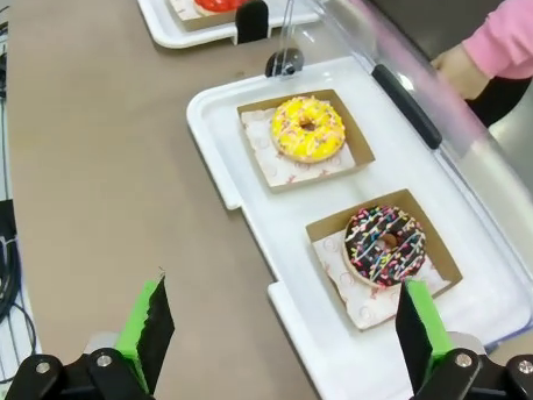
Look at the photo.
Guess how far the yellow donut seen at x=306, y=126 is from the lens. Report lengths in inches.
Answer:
21.2
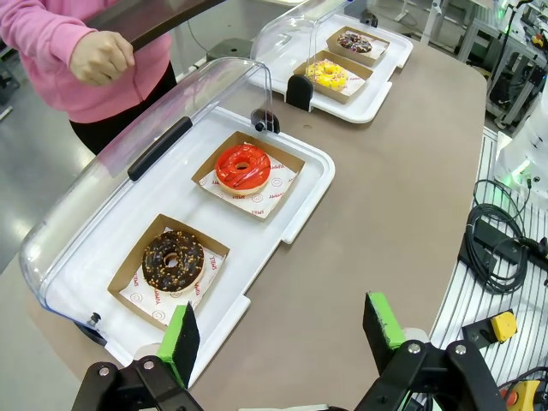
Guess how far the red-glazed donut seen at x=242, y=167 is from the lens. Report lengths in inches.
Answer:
19.8
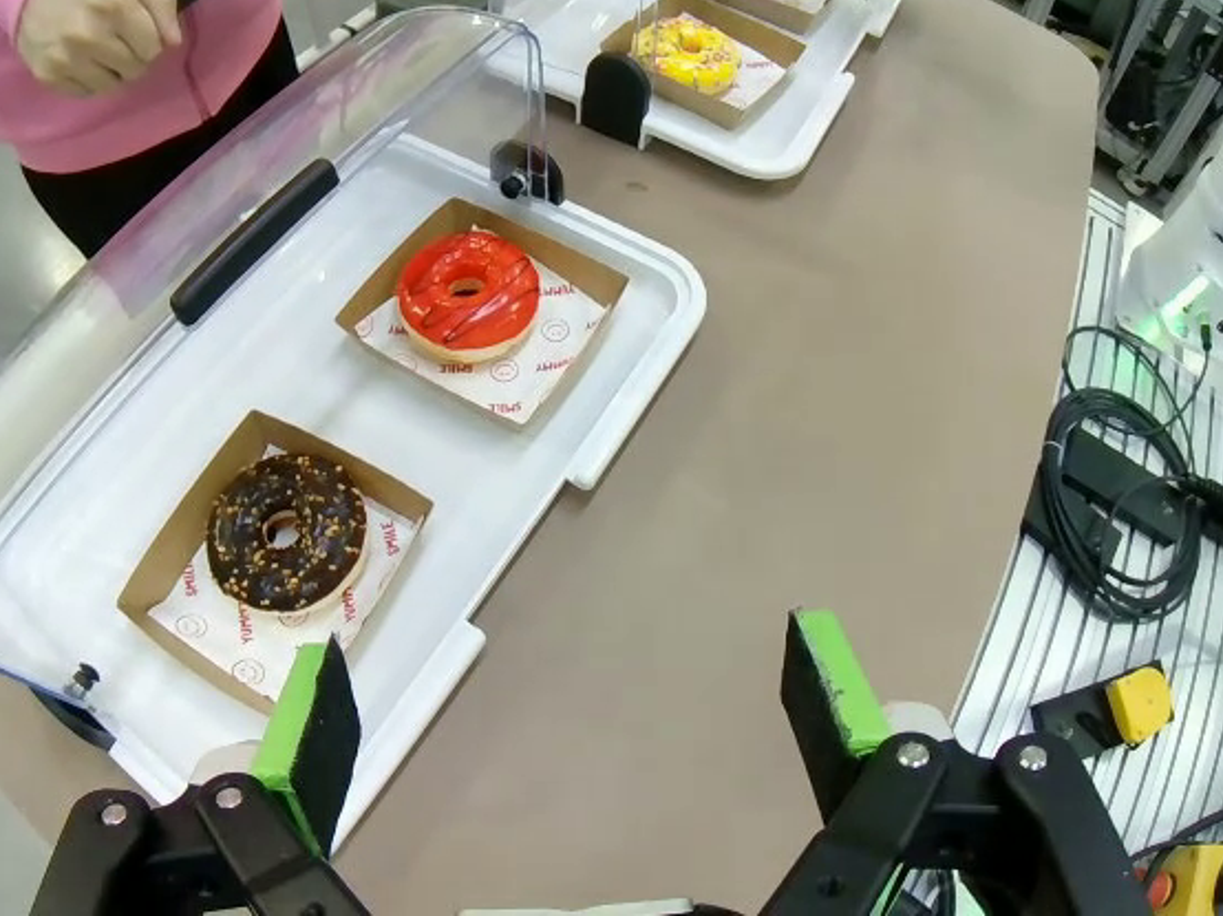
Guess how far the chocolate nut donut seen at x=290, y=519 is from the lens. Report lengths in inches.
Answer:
16.5
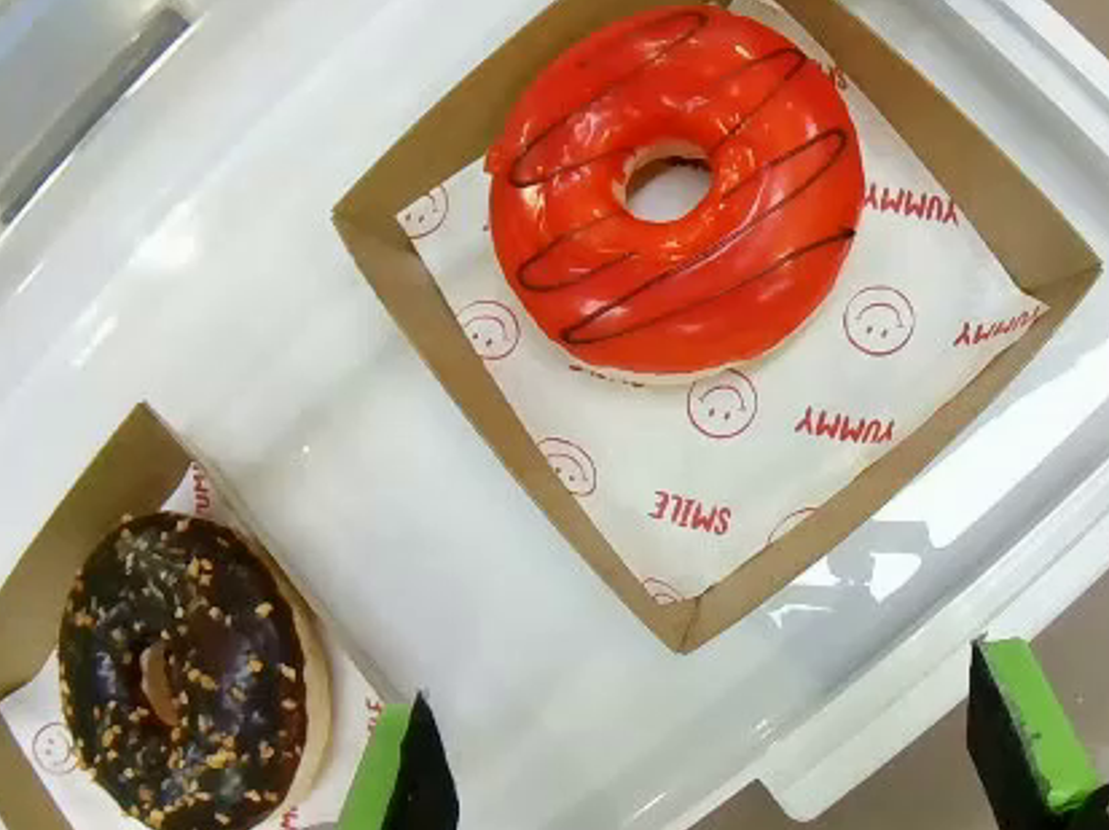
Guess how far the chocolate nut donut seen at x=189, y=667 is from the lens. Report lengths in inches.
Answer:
8.5
